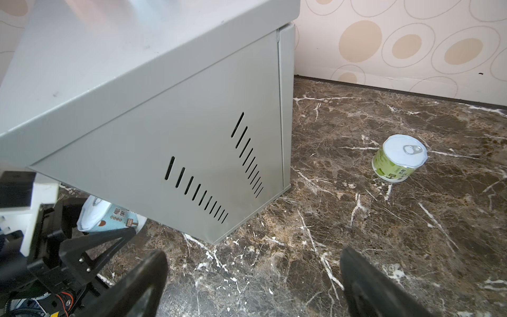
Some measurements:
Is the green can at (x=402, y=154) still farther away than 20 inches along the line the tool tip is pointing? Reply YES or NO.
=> NO
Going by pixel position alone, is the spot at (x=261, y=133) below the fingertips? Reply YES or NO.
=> NO
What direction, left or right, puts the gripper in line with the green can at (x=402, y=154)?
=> right
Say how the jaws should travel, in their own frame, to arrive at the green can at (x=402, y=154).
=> right: 11.8 inches, down: 2.7 inches, forward: 9.9 inches
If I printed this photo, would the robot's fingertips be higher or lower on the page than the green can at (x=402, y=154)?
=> lower
